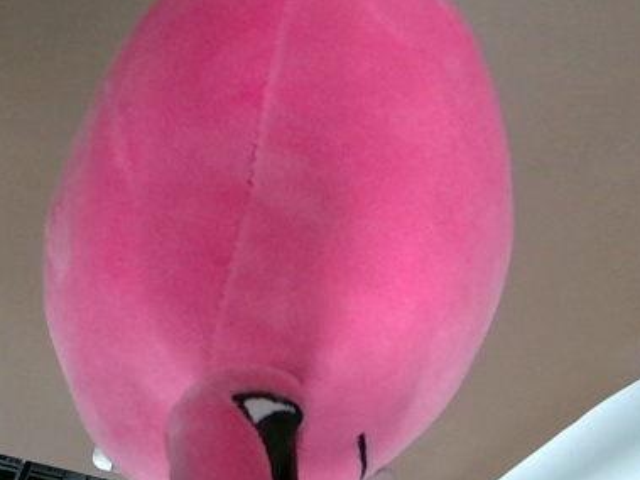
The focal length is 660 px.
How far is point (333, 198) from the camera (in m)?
0.14
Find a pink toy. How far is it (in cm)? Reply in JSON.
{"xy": [281, 218], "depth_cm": 14.2}
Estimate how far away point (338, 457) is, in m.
0.14
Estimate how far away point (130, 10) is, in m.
0.49
